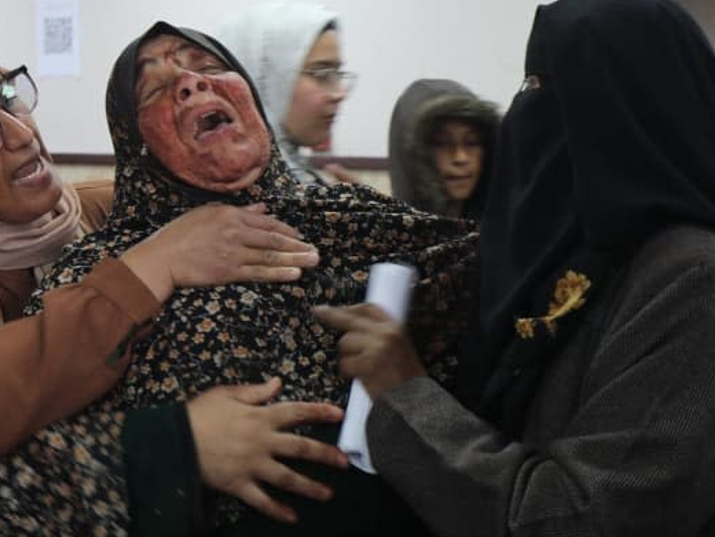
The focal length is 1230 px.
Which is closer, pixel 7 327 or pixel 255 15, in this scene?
pixel 7 327

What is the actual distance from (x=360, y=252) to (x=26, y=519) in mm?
534

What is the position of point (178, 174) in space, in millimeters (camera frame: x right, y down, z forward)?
(-241, -127, 1637)

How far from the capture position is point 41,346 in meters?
1.45

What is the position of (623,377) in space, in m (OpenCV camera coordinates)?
(0.28, 0.11, 1.30)

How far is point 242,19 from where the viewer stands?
8.97 ft

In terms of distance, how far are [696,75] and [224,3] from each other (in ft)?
14.1

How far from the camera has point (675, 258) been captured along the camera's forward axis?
132cm

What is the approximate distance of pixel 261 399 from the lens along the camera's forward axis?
4.91 ft

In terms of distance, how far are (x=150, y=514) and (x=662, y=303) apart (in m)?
0.64

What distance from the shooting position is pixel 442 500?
1.38 m

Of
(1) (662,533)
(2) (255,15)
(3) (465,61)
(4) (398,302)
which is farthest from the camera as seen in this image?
(3) (465,61)

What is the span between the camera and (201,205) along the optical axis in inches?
64.2

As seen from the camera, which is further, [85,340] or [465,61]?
[465,61]

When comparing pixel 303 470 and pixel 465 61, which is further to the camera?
pixel 465 61

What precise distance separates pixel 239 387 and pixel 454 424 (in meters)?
0.27

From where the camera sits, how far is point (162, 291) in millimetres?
1494

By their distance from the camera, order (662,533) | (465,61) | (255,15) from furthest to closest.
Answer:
(465,61)
(255,15)
(662,533)

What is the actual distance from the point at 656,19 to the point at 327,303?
1.73 feet

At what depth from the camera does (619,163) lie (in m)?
1.37

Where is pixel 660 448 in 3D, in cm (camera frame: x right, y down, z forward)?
(31, 18, 127)

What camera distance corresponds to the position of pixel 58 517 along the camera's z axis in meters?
1.45

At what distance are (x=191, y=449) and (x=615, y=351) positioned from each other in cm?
50
